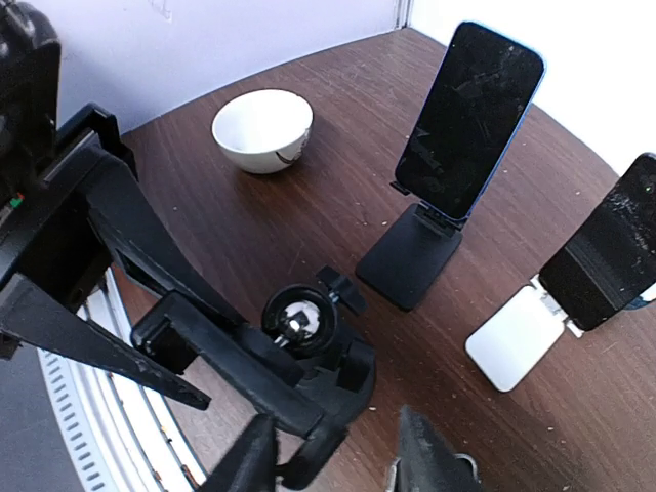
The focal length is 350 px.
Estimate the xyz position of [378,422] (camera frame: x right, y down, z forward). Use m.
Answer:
(0.039, 0.155, 0.272)

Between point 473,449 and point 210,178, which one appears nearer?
point 473,449

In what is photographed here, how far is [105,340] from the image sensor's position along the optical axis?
3.43 inches

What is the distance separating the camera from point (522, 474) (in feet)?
0.785

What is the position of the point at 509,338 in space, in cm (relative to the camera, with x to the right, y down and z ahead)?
(17.4, 9.3, 30.3)

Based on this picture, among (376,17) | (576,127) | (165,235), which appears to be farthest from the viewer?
(376,17)

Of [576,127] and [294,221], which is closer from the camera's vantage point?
[294,221]

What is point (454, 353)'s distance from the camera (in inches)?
11.98

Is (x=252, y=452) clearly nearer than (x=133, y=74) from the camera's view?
Yes

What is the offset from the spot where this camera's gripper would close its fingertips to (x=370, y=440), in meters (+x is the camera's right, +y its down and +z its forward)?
(0.030, 0.113, 0.172)

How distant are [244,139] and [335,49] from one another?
0.322 metres

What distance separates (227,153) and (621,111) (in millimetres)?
610

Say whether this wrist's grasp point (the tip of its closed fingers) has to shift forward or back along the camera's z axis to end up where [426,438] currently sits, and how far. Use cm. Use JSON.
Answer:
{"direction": "back", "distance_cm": 1.8}

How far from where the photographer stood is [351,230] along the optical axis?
37.5cm

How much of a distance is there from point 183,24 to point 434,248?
508 mm

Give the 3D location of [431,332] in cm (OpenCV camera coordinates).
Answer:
(9.3, 8.5, 31.6)

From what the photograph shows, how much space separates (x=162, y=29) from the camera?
43.3 centimetres

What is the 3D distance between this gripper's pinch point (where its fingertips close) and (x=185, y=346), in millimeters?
61

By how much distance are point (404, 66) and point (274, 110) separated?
0.293 meters

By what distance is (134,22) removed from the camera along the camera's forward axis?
396 mm

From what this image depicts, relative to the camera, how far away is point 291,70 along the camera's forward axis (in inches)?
21.62

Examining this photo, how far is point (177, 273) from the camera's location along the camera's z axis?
0.350 ft

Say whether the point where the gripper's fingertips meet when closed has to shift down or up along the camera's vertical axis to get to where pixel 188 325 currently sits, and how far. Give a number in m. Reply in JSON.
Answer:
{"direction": "up", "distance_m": 0.029}

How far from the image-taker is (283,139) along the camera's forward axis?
42.2 cm

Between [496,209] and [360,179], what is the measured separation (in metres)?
0.173

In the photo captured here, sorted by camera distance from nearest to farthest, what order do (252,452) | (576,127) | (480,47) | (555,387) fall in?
(252,452) → (480,47) → (555,387) → (576,127)

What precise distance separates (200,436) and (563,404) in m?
0.349
